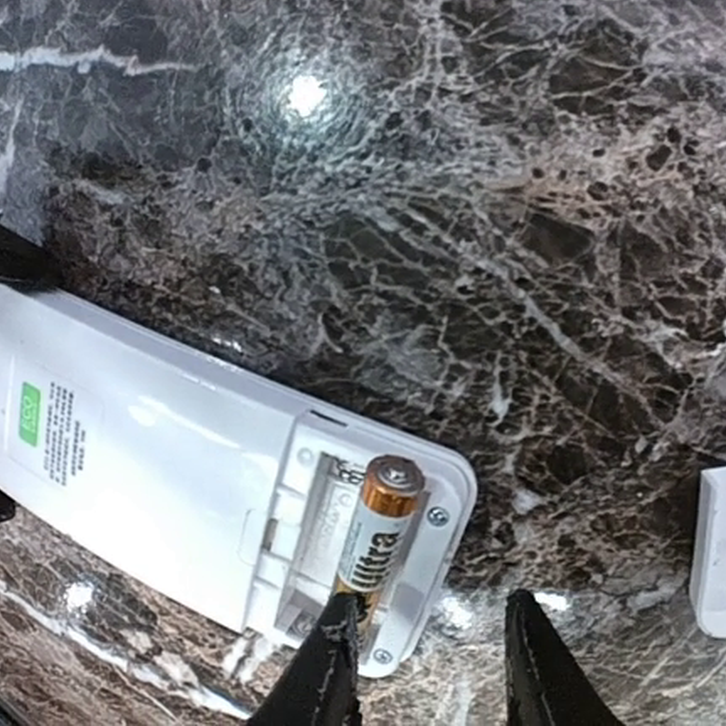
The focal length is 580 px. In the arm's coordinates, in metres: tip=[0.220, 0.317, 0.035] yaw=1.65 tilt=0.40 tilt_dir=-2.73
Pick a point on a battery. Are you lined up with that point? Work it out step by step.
Battery: pixel (395, 482)
Going straight down, the gripper lands at: (438, 586)
Offset right in the picture ≈ -0.006 m
Offset up in the picture ≈ 0.026 m
Picture right, in the arm's axes = (cos(yaw), sin(yaw)) = (cos(1.65), sin(1.65)) = (-0.079, 0.997)
Picture up, in the arm's axes = (-sin(yaw), cos(yaw)) = (-0.997, -0.079)
Move = offset right × picture right + offset up × picture up = -0.006 × (-0.079, 0.997) + 0.026 × (-0.997, -0.079) = (-0.025, -0.008) m
Target = tip + move = (0.220, 0.317) + (-0.025, -0.008) = (0.195, 0.309) m
Length of the move = √((-0.025)² + (-0.008)²) = 0.026 m
Lined up (within 0.02 m)? 0.026 ≥ 0.02, so no
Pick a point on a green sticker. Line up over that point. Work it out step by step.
Green sticker: pixel (31, 396)
Going straight down, the gripper lands at: (438, 586)
Offset right in the picture ≈ -0.095 m
Offset up in the picture ≈ 0.034 m
Picture right, in the arm's axes = (cos(yaw), sin(yaw)) = (cos(1.65), sin(1.65)) = (-0.079, 0.997)
Picture up, in the arm's axes = (-sin(yaw), cos(yaw)) = (-0.997, -0.079)
Move = offset right × picture right + offset up × picture up = -0.095 × (-0.079, 0.997) + 0.034 × (-0.997, -0.079) = (-0.026, -0.097) m
Target = tip + move = (0.220, 0.317) + (-0.026, -0.097) = (0.194, 0.220) m
Length of the move = √((-0.026)² + (-0.097)²) = 0.100 m
Lined up to begin with (within 0.02 m)? 0.100 ≥ 0.02, so no
